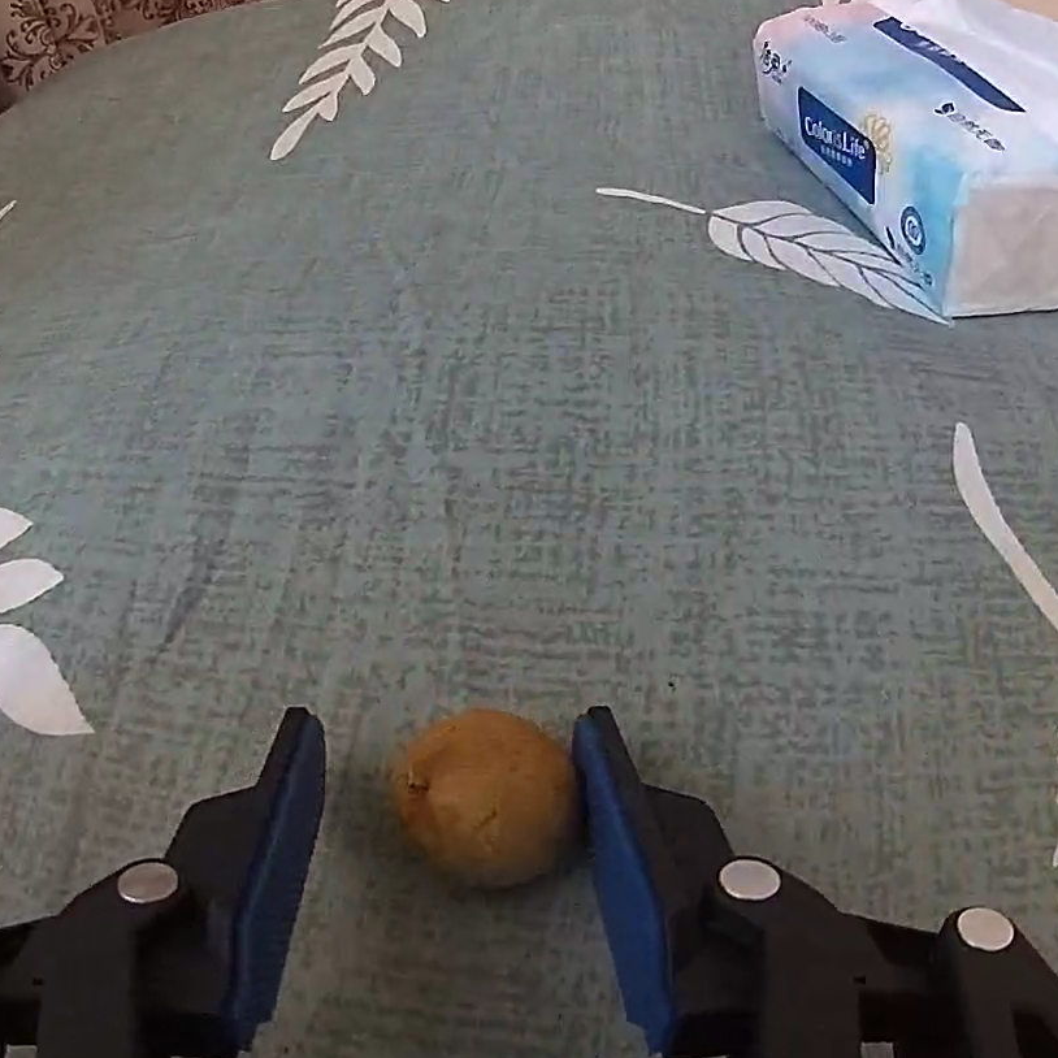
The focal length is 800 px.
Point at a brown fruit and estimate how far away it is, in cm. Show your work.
Location: (482, 792)
Edge pixels: (407, 832), (571, 765)
Apparent size = sqrt((571 - 407)^2 + (832 - 765)^2) = 177 px
Real size: about 2.5 cm
Depth = focal length * real size / apparent size = 800 * 2.5 / 177 = 11.3 cm
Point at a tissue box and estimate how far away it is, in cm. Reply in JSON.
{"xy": [907, 134], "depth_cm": 16.1}
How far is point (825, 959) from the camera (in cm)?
6.3
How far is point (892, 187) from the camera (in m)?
0.174
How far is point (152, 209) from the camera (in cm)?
26.9
